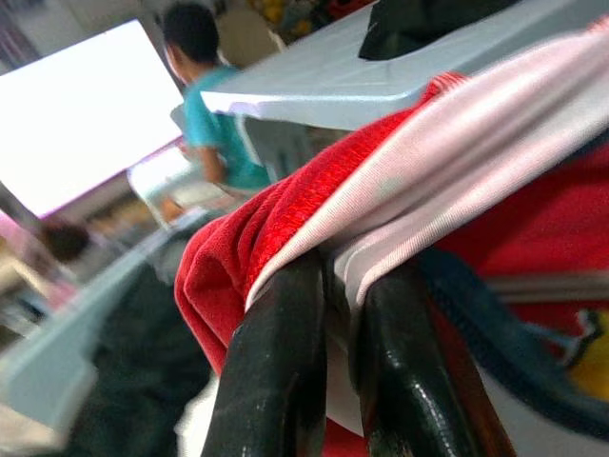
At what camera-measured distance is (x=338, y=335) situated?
82 mm

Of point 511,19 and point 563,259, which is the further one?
point 511,19

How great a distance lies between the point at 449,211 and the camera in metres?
0.073

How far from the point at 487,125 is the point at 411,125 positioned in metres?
0.013

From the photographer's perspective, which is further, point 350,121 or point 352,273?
point 350,121

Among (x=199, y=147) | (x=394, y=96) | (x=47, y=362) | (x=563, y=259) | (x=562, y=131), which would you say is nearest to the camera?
(x=562, y=131)

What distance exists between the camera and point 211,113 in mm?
1081

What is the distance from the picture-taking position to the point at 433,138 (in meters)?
0.071

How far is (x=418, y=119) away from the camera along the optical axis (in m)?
0.072

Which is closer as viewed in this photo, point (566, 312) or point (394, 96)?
point (566, 312)

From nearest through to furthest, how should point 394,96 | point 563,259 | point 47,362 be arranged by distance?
point 563,259, point 394,96, point 47,362

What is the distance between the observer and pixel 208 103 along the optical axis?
39.04 inches

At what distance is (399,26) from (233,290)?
0.510 metres

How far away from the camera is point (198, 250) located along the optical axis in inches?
3.98

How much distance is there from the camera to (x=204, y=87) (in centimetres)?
109.8

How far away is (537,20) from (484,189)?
1.487ft

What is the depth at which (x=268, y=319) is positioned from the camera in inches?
2.50

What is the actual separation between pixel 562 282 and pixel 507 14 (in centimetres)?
47.8

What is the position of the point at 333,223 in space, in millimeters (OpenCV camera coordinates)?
(5, 0, 75)

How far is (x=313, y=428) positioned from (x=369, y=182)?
1.72 inches

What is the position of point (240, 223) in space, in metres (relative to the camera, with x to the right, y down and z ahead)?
(-0.016, -0.001, 0.095)

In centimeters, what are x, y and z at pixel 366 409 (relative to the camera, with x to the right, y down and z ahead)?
(1.0, 3.2, 6.7)
